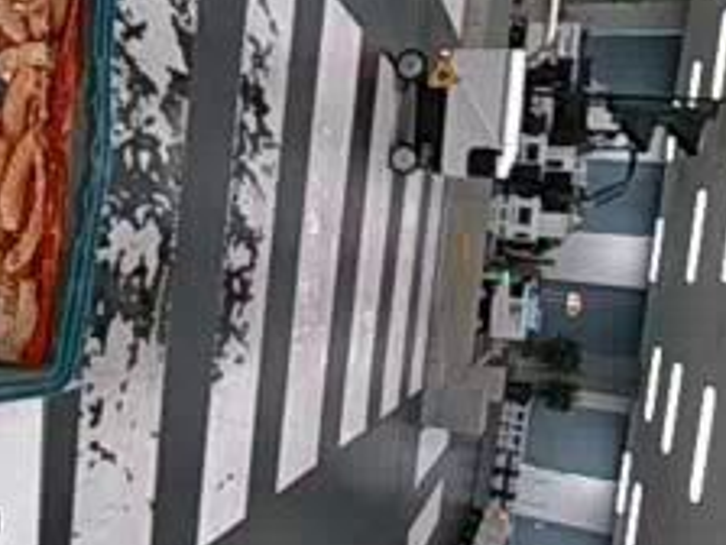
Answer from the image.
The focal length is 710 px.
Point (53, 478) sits 1.6 m from the camera.
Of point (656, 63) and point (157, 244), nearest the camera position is point (157, 244).
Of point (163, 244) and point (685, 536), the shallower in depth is point (163, 244).
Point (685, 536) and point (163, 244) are 7.9 m apart.
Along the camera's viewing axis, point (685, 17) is 14.3 m out.
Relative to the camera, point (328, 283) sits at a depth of 3.5 m.
